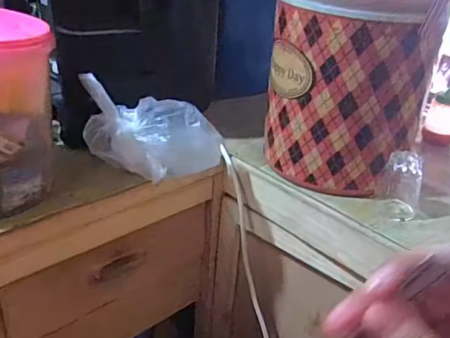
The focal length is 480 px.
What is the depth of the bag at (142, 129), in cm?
77.5
